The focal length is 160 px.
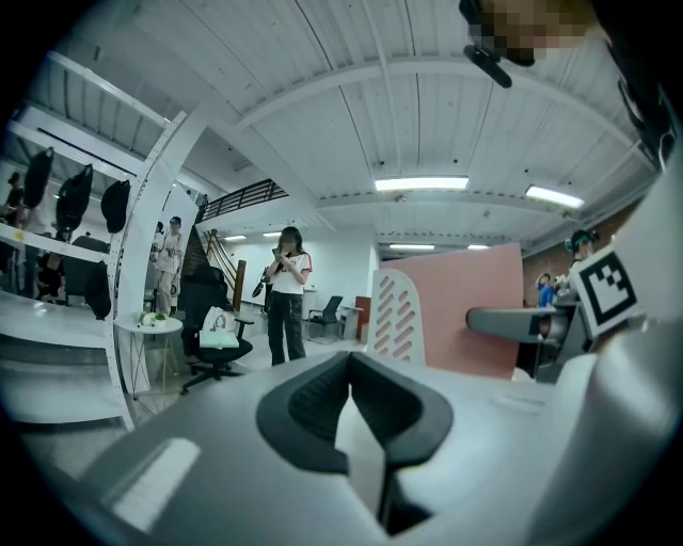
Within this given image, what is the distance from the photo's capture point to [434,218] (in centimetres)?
323.4

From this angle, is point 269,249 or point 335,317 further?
point 269,249

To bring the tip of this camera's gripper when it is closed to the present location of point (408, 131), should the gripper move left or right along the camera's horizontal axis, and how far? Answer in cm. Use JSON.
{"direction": "right", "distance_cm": 72.0}

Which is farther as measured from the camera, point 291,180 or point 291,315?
point 291,180

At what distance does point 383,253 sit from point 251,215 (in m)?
4.20

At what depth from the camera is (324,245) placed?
162.43 inches

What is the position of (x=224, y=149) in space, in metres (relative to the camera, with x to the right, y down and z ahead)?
(-3.207, -3.277, 3.061)

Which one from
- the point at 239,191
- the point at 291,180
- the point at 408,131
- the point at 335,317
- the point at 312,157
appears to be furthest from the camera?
the point at 239,191

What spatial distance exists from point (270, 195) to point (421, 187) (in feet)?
12.35

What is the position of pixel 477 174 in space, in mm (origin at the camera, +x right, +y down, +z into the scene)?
(1958, -1456, 1757)

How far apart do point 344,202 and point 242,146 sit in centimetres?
189.2

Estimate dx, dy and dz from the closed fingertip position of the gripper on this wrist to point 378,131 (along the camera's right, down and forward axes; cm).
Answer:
(38.0, -170.6, 139.9)

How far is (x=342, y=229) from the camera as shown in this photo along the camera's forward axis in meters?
4.10

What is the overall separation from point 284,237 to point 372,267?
2.97 metres

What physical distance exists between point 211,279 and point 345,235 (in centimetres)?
317.6

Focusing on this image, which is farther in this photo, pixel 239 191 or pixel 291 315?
pixel 239 191

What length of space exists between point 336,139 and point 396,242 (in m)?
3.32

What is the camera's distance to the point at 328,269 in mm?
3979

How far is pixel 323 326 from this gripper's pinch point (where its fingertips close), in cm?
366.5

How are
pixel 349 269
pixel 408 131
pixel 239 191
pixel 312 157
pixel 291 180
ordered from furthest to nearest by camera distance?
pixel 239 191, pixel 349 269, pixel 291 180, pixel 312 157, pixel 408 131

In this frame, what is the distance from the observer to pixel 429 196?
2.37 metres

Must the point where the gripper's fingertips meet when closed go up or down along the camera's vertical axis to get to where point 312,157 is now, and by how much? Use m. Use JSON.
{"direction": "up", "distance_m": 1.728}

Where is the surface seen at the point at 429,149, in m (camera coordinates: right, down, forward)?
(1.072, -1.564, 1.614)

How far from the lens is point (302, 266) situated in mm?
1556

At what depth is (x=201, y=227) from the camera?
16.058ft

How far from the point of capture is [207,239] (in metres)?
4.75

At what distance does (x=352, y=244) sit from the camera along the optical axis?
395.5 cm
